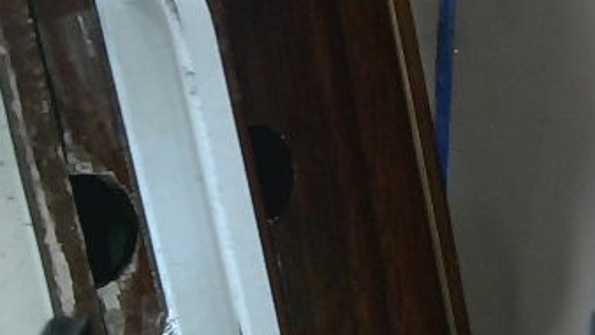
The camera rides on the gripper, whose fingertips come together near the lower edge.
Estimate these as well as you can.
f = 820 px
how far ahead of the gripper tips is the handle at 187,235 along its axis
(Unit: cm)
12.3cm in the pointing direction.
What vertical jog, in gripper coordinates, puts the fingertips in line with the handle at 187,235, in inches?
Move 1.0in down.
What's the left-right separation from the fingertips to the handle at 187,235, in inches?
1.8in left, more or less.
